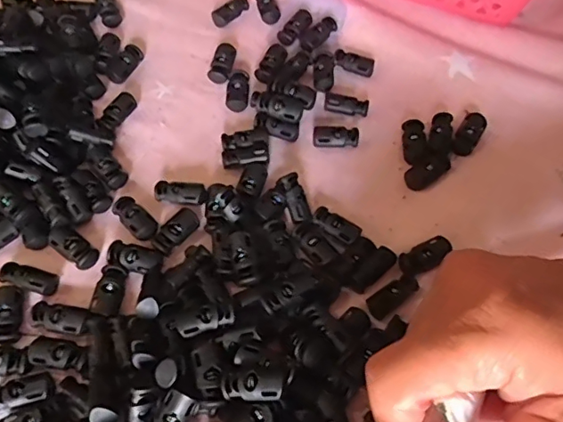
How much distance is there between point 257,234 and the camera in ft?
0.924

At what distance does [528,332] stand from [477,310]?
0.017 m

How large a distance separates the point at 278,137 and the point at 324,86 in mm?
48

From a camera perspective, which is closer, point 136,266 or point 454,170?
point 136,266

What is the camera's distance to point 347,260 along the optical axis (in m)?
0.274

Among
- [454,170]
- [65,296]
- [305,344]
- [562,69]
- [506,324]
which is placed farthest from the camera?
[562,69]

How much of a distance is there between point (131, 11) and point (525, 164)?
0.282 metres

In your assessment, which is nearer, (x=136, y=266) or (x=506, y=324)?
(x=506, y=324)

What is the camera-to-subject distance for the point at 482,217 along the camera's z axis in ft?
0.958

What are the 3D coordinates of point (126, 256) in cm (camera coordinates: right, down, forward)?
(-8.1, 2.4, 27.5)

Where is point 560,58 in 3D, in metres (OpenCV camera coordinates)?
(0.185, -0.101, 0.347)

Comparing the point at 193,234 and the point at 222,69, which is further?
the point at 222,69

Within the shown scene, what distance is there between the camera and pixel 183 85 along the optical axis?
348 millimetres

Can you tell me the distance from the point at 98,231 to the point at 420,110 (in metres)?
0.206

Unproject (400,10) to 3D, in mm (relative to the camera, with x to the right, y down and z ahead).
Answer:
(85, -142, 377)

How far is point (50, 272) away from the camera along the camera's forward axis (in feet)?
0.906

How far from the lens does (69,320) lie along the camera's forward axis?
0.844 feet

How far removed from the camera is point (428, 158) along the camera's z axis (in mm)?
305

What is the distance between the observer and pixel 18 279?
0.875 ft

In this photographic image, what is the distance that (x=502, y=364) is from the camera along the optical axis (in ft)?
0.546

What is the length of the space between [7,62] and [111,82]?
59 millimetres

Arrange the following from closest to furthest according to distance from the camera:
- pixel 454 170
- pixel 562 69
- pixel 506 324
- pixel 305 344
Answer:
1. pixel 506 324
2. pixel 305 344
3. pixel 454 170
4. pixel 562 69

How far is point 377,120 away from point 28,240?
21.2cm
